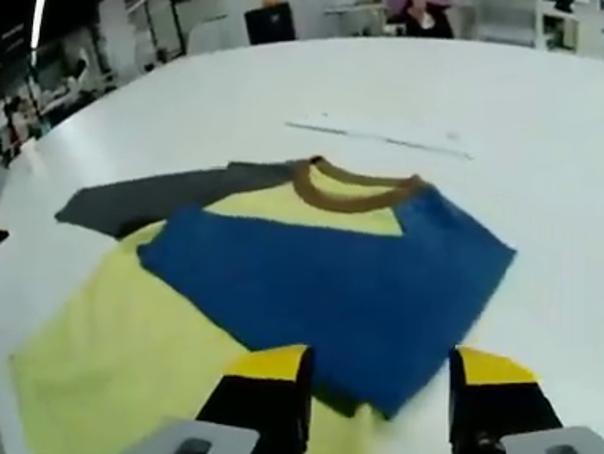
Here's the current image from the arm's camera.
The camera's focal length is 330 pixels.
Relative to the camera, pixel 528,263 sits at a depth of 20 cm.
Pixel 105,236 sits 38 cm from the camera.
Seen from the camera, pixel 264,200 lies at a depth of 34 cm.
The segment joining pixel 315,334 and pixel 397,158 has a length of 22 cm.
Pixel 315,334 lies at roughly 21 cm from the camera.
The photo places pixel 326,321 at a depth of 21 cm.
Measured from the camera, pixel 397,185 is 31 cm away.
